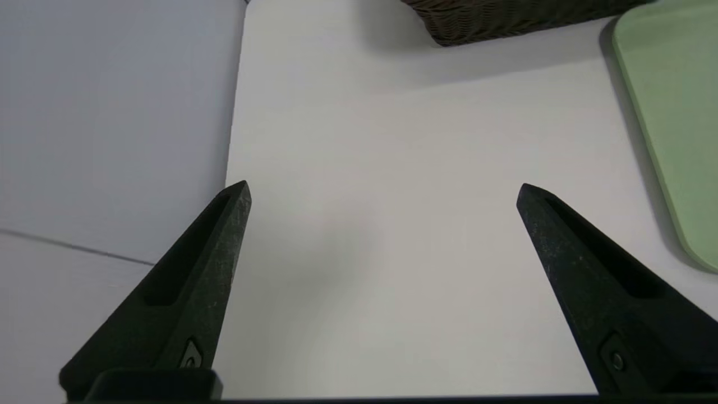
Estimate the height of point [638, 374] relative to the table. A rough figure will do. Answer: It's 25 cm up.
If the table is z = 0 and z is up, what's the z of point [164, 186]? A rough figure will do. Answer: Its height is 8 cm.
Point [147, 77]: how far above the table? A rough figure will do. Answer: Its height is 12 cm.
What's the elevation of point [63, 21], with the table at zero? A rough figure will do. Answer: Its height is 20 cm.
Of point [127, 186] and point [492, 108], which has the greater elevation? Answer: Point [127, 186] is higher.
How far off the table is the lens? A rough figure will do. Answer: It's 34 cm up.
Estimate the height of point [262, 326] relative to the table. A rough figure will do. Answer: It's 0 cm up.
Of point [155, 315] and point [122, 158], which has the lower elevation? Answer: Point [122, 158] is lower.
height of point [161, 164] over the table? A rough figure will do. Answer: Its height is 9 cm.
